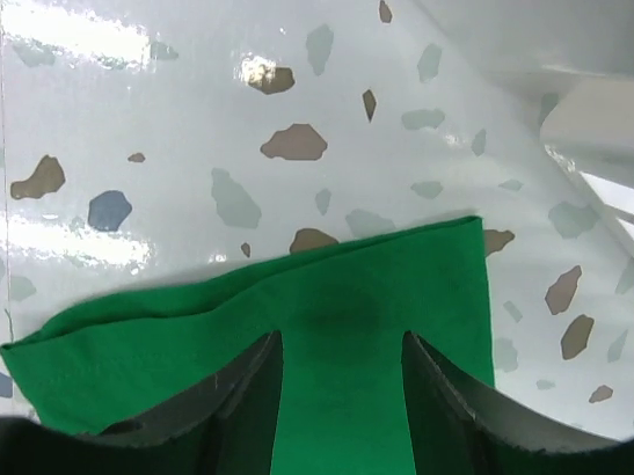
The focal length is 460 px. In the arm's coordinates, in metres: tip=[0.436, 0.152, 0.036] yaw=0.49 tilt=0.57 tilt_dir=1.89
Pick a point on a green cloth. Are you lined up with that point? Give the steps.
Green cloth: pixel (116, 353)
Where the gripper would land: (335, 314)
Error right in the picture ≈ -0.078 m
Error up in the picture ≈ -0.010 m
Picture right, in the arm's axes = (cos(yaw), sin(yaw)) = (cos(0.49), sin(0.49)) = (0.882, 0.471)
Picture up, in the arm's axes = (-sin(yaw), cos(yaw)) = (-0.471, 0.882)
Move = error right × picture right + error up × picture up = -0.078 × (0.882, 0.471) + (-0.010) × (-0.471, 0.882) = (-0.064, -0.046) m
New position = tip + move = (0.436, 0.152) + (-0.064, -0.046) = (0.372, 0.106) m
Length of the move = √((-0.064)² + (-0.046)²) = 0.079 m
Lined up (within 0.02 m)? 0.079 ≥ 0.02, so no
